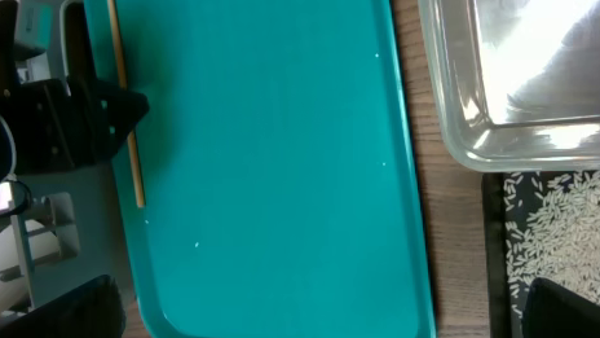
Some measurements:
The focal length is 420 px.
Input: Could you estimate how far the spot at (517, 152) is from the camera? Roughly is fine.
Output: 19 centimeters
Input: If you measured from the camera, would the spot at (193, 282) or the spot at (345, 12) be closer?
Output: The spot at (345, 12)
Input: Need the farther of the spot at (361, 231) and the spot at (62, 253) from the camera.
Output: The spot at (62, 253)
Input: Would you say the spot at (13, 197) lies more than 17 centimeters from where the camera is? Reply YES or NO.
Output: YES
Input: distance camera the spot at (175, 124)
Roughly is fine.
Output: 40 centimeters
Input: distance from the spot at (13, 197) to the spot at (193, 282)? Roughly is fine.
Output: 17 centimeters
